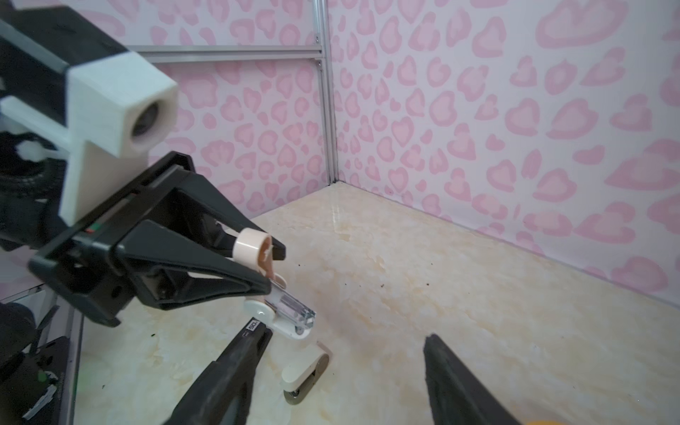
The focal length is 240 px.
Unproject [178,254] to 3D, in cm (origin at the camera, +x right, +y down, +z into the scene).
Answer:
(-8.8, 2.1, 13.1)

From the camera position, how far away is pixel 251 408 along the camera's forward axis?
0.945 feet

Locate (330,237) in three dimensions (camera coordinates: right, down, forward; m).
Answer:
(-0.017, 0.057, 0.578)

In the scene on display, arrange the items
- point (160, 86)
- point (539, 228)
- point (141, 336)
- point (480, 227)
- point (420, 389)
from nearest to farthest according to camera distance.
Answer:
point (160, 86) → point (420, 389) → point (141, 336) → point (539, 228) → point (480, 227)

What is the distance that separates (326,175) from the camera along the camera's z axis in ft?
3.07

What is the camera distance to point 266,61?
0.68 meters

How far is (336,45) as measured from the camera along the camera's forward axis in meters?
0.73

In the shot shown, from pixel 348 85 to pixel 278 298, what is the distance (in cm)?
71.2

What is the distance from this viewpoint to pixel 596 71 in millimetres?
368

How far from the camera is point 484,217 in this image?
0.56 metres

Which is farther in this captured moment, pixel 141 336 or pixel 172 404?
pixel 141 336

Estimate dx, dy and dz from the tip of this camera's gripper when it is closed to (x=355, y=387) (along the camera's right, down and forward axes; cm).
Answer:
(2.3, 15.5, 20.5)

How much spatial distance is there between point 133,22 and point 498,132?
783mm

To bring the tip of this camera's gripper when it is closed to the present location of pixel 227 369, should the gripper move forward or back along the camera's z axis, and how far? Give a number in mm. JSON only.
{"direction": "back", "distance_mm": 20}

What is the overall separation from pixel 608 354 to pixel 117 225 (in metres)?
0.53

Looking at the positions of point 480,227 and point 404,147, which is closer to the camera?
point 480,227

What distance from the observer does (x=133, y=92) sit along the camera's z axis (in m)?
0.09

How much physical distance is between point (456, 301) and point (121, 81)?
454mm

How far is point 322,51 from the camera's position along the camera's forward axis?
73.9cm

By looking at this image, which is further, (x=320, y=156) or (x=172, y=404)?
(x=320, y=156)

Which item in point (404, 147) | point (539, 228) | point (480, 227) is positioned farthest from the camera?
point (404, 147)

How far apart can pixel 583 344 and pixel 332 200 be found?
59.2cm

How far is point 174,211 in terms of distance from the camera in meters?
0.16

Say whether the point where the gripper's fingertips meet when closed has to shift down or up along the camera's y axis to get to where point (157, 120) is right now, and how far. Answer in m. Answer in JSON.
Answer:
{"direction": "up", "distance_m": 0.091}

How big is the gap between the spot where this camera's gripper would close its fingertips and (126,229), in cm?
12.4

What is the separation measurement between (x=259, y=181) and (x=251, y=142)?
115 mm

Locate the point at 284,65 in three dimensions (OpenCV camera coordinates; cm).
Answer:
(-16.0, -41.1, 71.0)
